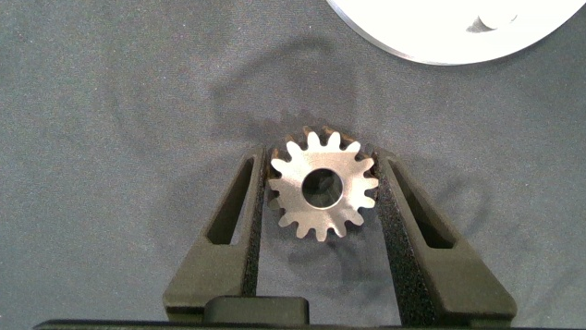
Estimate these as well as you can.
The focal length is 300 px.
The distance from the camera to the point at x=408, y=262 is 8.1 cm.
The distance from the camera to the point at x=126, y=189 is 12.8 cm.
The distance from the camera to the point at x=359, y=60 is 12.5 cm.
